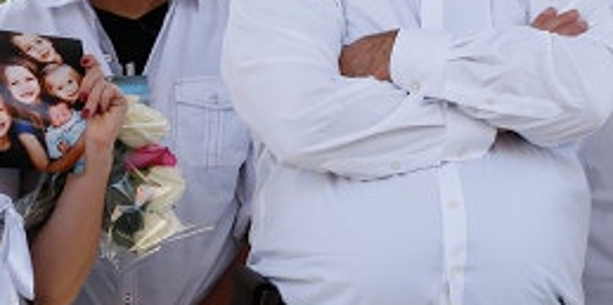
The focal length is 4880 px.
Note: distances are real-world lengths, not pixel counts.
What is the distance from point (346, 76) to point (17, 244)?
738mm

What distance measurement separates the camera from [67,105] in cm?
979

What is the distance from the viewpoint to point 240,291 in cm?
992

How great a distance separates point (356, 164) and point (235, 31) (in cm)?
55

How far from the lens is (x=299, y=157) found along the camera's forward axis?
31.5ft

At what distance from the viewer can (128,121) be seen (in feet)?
32.7

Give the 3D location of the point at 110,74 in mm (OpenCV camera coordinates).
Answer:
(-448, -178, 11157)

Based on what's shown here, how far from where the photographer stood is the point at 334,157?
31.3 feet

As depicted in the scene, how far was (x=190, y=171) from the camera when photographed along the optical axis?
11055 mm

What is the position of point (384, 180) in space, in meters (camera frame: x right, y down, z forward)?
(0.15, 0.06, 9.61)

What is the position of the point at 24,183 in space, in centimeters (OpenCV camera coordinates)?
(-58, 6, 1012)

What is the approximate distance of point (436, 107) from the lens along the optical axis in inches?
376

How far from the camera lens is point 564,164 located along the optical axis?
9.93 metres

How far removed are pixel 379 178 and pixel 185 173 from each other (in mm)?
1495

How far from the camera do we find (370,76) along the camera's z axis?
9697 mm

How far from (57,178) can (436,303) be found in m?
0.97

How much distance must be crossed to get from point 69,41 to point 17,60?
0.52 feet

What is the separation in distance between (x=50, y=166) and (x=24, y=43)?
27 cm
